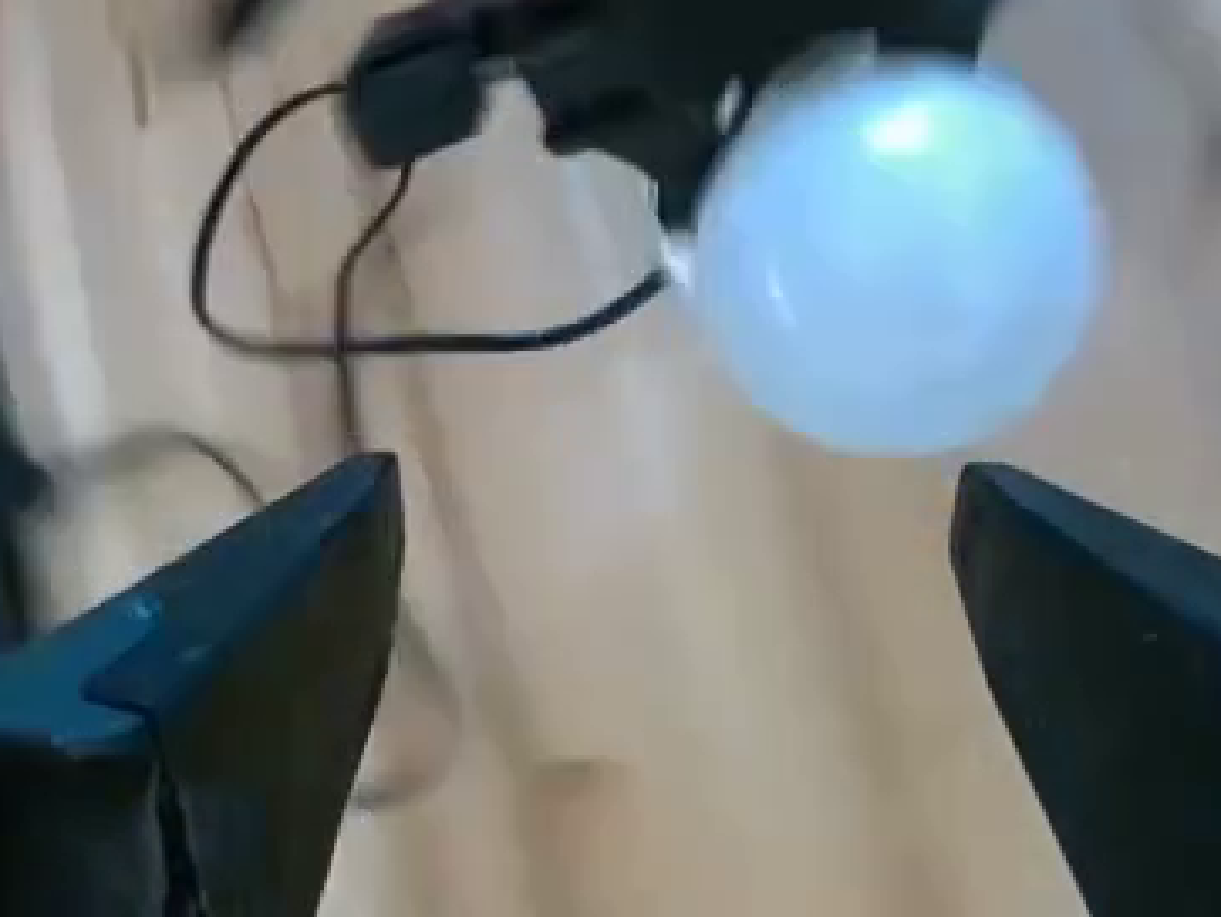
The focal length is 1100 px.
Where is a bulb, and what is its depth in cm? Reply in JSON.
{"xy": [898, 237], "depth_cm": 15.4}
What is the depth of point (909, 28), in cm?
16.4
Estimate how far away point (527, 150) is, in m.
0.355
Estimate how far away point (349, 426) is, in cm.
37.7
